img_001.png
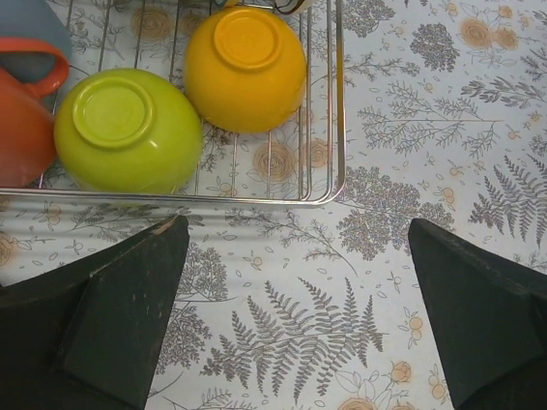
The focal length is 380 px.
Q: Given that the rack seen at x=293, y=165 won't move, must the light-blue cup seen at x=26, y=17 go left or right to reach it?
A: right
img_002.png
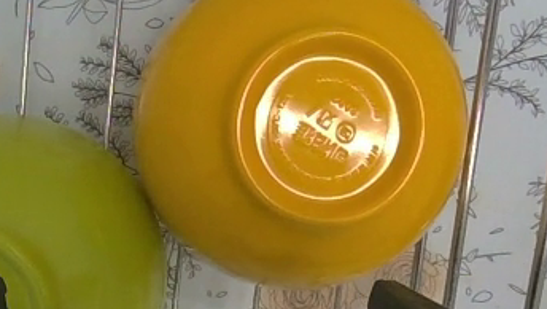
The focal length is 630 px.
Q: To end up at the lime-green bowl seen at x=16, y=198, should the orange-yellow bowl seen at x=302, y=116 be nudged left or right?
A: left
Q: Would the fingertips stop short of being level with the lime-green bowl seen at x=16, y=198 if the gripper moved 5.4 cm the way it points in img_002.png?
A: nope
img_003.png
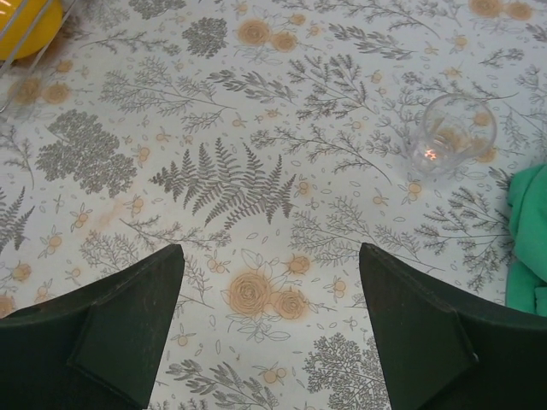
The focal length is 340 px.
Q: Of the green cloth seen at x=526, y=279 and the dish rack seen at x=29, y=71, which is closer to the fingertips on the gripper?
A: green cloth
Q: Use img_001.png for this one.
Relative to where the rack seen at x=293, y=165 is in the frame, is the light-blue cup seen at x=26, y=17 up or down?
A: up
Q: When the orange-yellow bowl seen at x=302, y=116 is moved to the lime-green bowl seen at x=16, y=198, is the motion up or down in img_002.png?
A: down
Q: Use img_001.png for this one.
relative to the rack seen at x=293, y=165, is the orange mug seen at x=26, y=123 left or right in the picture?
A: left
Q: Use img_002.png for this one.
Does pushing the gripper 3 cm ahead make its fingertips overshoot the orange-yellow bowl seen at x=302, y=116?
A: nope
